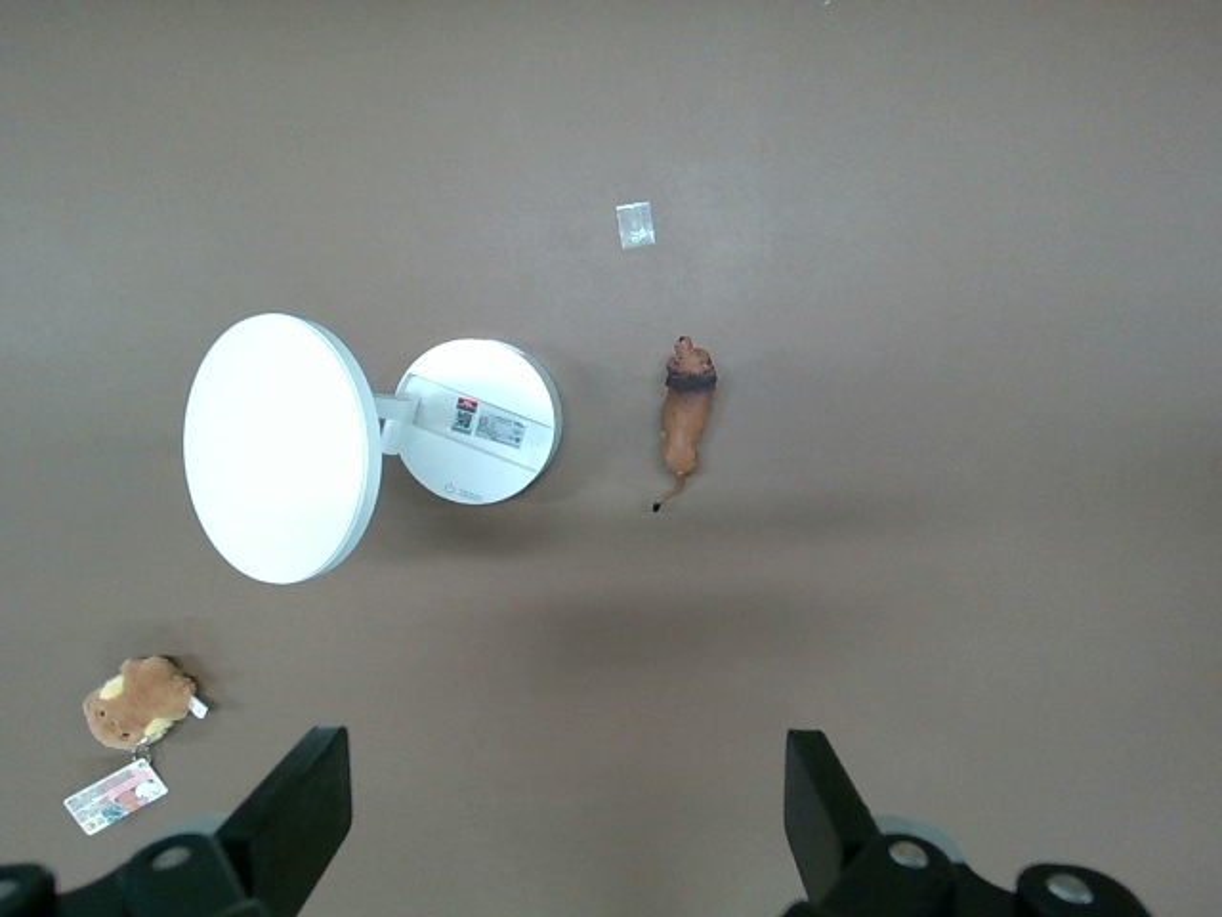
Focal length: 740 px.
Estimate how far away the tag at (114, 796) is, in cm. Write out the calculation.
Actual span ~ 8.2 cm
Endpoints: (74, 819), (155, 775)
Span in pixels = sqrt((155 - 74)**2 + (819 - 775)**2) = 92 px
Distance from the camera = focal length * actual span / span in pixels = 740 * 8.2 / 92 = 66.0 cm
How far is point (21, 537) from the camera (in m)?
0.596
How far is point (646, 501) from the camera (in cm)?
55.6
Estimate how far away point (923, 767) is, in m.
0.572
